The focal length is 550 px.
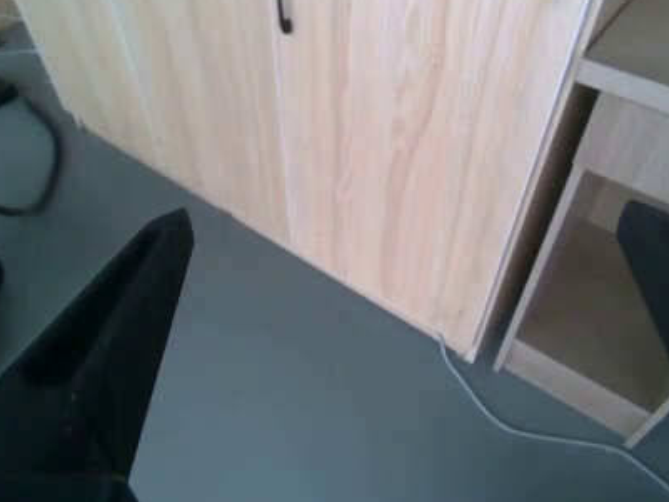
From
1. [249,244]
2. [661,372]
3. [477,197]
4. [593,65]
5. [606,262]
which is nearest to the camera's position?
[593,65]

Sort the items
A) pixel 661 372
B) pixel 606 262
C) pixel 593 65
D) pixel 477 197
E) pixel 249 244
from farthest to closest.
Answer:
1. pixel 249 244
2. pixel 606 262
3. pixel 661 372
4. pixel 477 197
5. pixel 593 65

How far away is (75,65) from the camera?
1.27 m

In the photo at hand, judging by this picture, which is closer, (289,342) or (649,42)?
(649,42)

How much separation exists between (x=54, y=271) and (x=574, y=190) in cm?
106.5

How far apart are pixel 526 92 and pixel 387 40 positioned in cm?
19.8

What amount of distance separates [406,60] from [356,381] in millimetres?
631

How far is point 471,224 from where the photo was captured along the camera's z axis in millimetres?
855

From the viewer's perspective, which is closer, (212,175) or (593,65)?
(593,65)

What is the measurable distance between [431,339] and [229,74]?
65.7cm

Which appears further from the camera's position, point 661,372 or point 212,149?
point 212,149

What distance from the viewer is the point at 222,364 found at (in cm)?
111.2

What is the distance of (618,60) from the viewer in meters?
0.60

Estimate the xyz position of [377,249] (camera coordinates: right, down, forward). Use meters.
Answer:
(0.081, -0.003, 1.031)

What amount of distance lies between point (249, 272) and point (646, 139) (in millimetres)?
849

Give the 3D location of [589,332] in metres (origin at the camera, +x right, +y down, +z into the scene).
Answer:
(0.490, 0.157, 1.044)

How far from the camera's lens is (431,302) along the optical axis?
3.414 feet

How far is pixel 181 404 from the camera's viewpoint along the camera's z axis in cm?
106.0

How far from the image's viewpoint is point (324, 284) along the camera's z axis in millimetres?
1234

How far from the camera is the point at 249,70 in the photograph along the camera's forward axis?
0.93 m

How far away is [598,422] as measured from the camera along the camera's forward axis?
3.470 ft

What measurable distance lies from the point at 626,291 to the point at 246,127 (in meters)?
0.82

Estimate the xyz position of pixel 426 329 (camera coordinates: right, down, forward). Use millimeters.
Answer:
(187, 160, 1119)
